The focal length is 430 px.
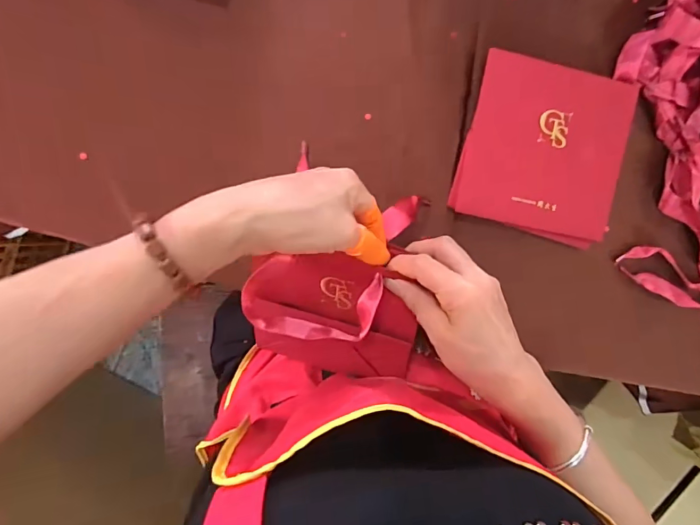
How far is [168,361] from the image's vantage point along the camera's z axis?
62.4cm

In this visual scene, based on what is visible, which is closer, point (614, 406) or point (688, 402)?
point (688, 402)

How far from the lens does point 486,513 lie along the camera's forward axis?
190 mm

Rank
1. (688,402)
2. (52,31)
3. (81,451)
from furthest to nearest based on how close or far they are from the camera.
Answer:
(81,451)
(688,402)
(52,31)

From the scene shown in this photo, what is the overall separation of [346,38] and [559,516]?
0.363 m

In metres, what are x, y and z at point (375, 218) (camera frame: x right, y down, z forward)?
(0.019, -0.031, 0.298)

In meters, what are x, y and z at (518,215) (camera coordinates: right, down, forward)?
(0.150, -0.042, 0.359)

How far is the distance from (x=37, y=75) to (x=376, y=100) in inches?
10.04

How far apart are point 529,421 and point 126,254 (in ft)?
0.864

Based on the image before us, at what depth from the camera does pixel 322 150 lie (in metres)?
0.369

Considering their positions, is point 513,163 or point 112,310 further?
point 513,163

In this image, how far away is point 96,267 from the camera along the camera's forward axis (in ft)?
0.743

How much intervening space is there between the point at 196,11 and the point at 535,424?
40.1 centimetres

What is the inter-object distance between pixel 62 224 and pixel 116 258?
0.181 meters

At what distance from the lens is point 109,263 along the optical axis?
8.98 inches

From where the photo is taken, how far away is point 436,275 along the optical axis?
279 millimetres

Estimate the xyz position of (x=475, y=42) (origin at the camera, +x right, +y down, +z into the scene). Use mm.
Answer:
(112, -196, 364)

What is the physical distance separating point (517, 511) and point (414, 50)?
1.130 ft

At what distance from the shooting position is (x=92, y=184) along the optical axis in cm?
36.6

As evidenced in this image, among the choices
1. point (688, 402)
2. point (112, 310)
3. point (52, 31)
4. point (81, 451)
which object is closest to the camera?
point (112, 310)

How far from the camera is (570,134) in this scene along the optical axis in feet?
1.138

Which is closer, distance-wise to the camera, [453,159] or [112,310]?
[112,310]

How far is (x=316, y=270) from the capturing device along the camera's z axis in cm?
33.9
